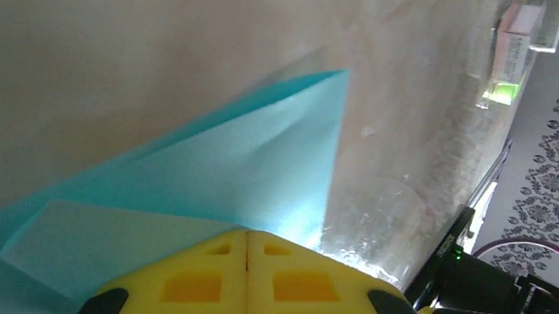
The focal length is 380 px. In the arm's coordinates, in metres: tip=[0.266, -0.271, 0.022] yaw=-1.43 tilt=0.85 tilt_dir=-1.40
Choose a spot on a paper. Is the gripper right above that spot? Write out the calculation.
Paper: at (251, 165)
Where the gripper would land: (224, 235)
Error right in the picture: about 0.009 m
Error up in the picture: about 0.018 m
Picture right, in the arm's axes = (cos(yaw), sin(yaw)) = (cos(-1.43), sin(-1.43)) = (0.140, -0.990)
Picture up, in the arm's axes = (-sin(yaw), cos(yaw)) = (0.990, 0.140)
Move = error right * picture right + error up * picture up = 0.009 * (0.140, -0.990) + 0.018 * (0.990, 0.140) = (0.019, -0.006) m
New position = tip + move = (0.266, -0.271) + (0.019, -0.006) = (0.285, -0.277) m
Length of the move = sqrt(0.019^2 + (-0.006)^2) = 0.01992 m
Lined up (within 0.02 m)? 0.01992 < 0.02, so yes
